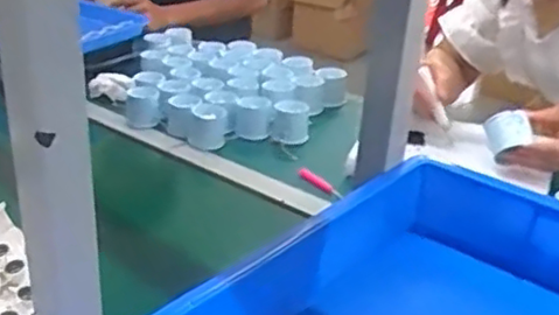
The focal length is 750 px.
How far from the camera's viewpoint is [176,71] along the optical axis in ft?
4.285

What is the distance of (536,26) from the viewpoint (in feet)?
4.047

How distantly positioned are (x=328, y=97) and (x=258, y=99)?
0.158 m

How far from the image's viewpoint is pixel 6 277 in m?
0.749

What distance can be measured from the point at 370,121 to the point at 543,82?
48.7 cm

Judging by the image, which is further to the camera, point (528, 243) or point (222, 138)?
point (222, 138)

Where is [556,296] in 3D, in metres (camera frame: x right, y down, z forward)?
(0.289, 0.149, 0.835)

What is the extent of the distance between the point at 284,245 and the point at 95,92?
682 millimetres

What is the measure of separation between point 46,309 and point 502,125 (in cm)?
64.9

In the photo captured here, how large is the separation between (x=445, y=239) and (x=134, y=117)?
0.566m

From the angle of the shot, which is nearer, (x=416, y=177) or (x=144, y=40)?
(x=416, y=177)

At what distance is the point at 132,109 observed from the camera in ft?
3.958

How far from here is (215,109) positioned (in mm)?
1178

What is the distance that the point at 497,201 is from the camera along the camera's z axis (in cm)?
86.8

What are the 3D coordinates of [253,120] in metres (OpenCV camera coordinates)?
(-0.041, -0.057, 1.173)

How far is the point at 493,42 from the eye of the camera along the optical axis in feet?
4.325

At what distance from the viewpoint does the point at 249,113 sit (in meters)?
1.172

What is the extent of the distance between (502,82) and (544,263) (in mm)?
557

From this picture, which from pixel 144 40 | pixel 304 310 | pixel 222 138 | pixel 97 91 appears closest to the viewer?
pixel 304 310

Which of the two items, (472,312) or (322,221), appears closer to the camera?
(322,221)

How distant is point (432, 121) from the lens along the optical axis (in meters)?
1.148

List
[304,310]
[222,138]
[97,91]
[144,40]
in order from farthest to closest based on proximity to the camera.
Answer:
[144,40] > [97,91] > [222,138] > [304,310]

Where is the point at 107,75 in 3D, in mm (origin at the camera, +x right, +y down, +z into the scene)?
(-304, -148, 1309)
